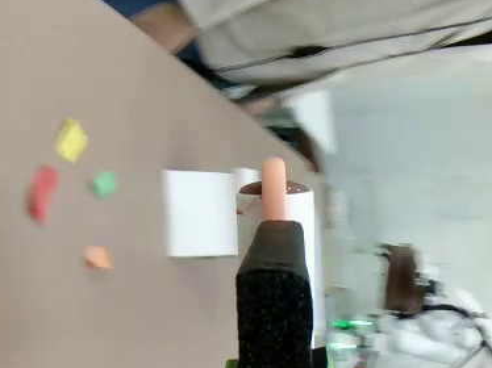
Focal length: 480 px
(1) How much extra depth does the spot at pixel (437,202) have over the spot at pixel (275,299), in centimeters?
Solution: 355.5
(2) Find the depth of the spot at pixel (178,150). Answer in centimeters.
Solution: 60.2
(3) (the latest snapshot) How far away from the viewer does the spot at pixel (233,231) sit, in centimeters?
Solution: 57.8
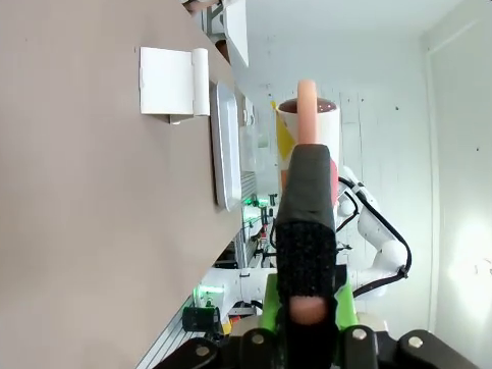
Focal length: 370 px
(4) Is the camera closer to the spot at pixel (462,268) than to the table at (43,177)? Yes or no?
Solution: no
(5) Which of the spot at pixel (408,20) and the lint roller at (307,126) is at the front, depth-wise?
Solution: lint roller at (307,126)
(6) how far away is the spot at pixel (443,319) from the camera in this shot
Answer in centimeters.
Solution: 328.3
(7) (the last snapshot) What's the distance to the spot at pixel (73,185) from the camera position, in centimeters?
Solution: 35.1
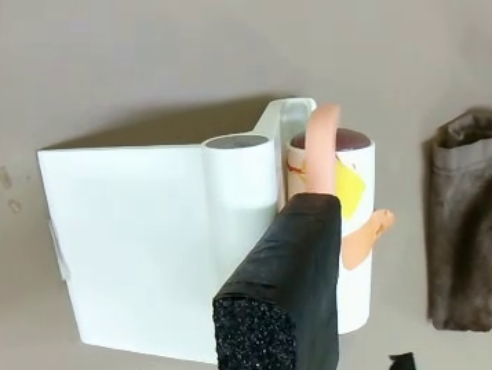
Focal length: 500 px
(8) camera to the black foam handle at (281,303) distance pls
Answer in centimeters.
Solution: 10.6
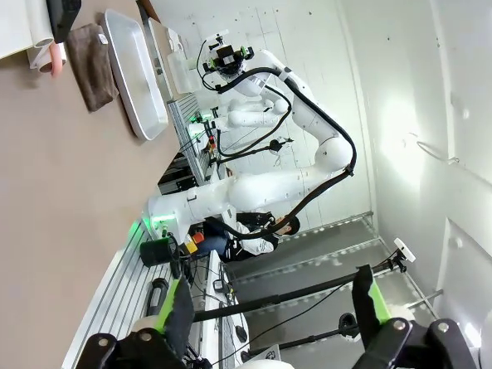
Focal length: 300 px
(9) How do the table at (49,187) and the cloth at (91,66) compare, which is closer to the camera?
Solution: table
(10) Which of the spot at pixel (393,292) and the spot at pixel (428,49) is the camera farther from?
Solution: spot at pixel (393,292)
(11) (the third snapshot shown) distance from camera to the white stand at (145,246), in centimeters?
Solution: 21.1
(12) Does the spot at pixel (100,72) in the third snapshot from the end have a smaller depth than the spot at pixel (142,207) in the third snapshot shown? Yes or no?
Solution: no
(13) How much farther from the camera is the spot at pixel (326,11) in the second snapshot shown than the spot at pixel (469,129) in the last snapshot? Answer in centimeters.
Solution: 163.2
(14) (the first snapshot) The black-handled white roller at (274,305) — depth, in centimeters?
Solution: 10.3
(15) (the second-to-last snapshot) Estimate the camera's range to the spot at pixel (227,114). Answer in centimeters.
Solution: 26.1
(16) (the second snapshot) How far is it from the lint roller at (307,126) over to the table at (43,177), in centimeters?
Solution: 25.0
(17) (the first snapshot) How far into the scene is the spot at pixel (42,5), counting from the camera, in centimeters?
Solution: 38.0
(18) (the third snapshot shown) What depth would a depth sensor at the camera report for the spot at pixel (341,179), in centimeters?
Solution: 21.4
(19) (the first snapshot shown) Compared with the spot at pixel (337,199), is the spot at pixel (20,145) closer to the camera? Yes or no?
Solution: yes
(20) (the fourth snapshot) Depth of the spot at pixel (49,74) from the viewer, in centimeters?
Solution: 37.7
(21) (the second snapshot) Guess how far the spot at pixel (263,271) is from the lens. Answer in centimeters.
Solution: 121.7
